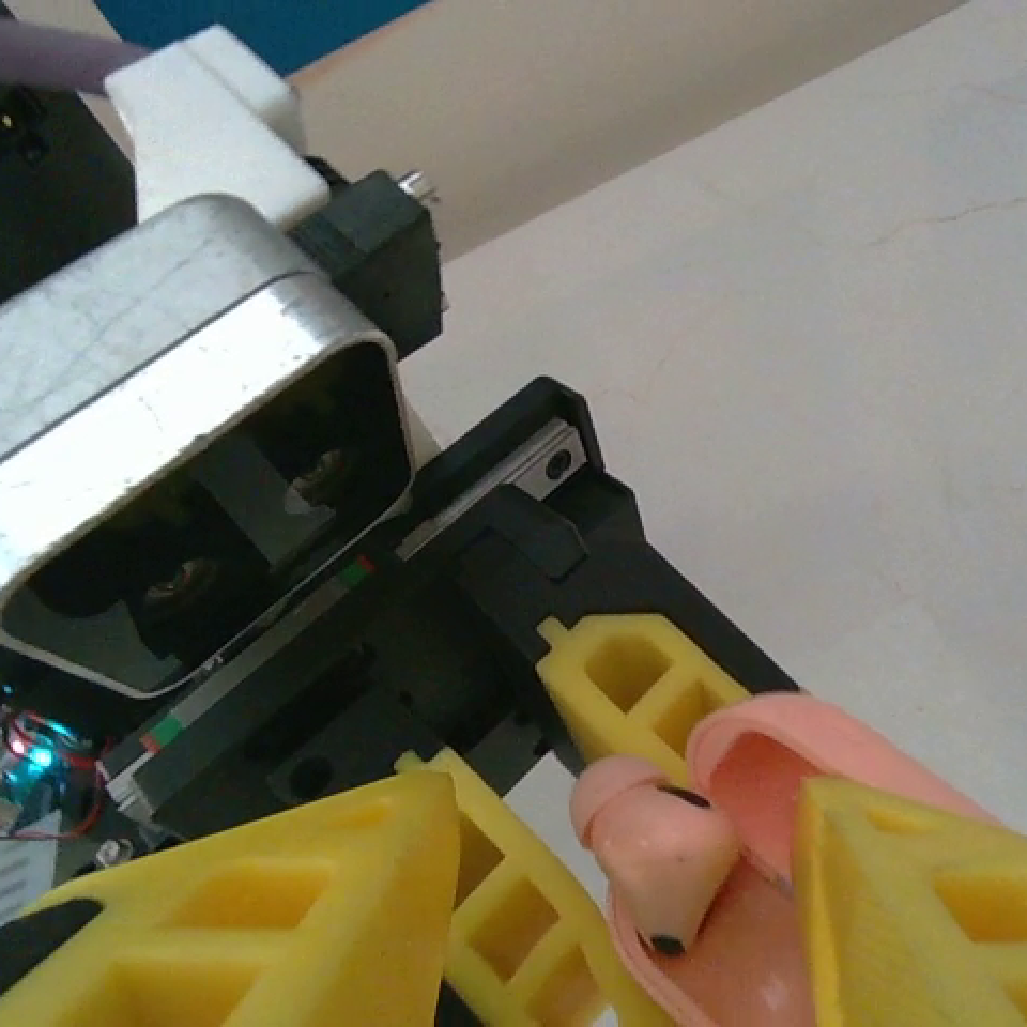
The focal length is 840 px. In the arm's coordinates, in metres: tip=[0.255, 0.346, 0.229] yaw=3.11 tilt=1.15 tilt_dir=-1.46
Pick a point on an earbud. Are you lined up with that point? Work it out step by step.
Earbud: pixel (664, 844)
Going straight down, the gripper lands at: (641, 831)
Error right in the image: about 0.002 m
Error up in the image: about -0.001 m
Image right, in the arm's axes = (cos(yaw), sin(yaw)) = (cos(3.11), sin(3.11)) = (-1.000, 0.032)
Image up, in the arm's axes = (-sin(yaw), cos(yaw)) = (-0.032, -1.000)
Move = error right * image right + error up * image up = 0.002 * (-1.000, 0.032) + (-0.001) * (-0.032, -1.000) = (-0.002, 0.001) m
Target = tip + move = (0.255, 0.346) + (-0.002, 0.001) = (0.253, 0.347) m
Length of the move = sqrt((-0.002)^2 + 0.001^2) = 0.002 m
Lined up (within 0.02 m)? 0.002 < 0.02, so yes
